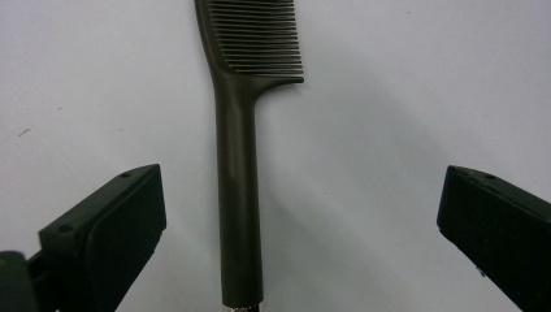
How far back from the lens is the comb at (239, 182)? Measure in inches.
5.1 in

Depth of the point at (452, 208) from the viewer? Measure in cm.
8.5 cm

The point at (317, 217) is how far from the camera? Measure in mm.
150 mm

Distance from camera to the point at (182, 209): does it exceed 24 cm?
no

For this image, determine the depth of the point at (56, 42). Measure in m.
0.139 m

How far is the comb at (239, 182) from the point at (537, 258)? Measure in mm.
100 mm

